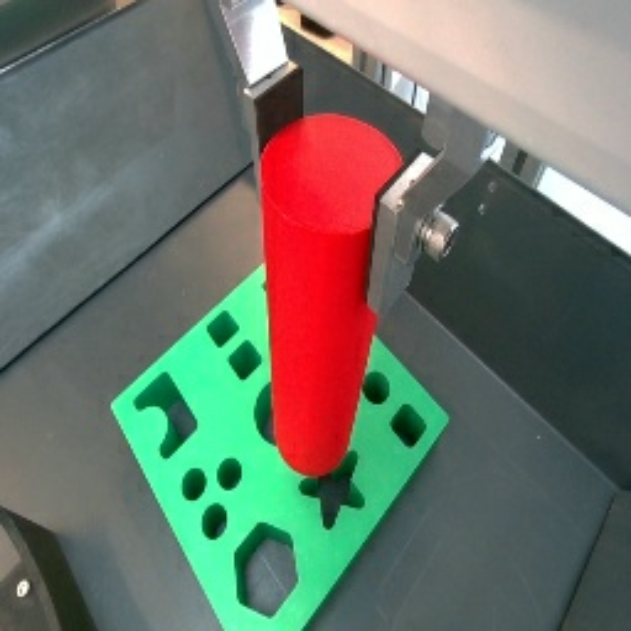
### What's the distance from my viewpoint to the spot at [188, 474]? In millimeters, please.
344 millimeters

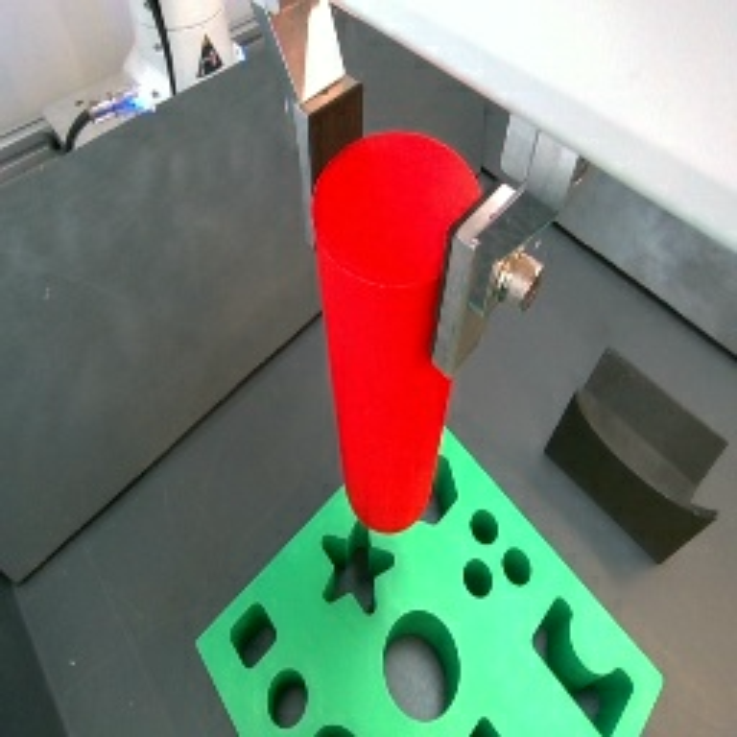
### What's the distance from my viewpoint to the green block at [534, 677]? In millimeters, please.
305 millimeters

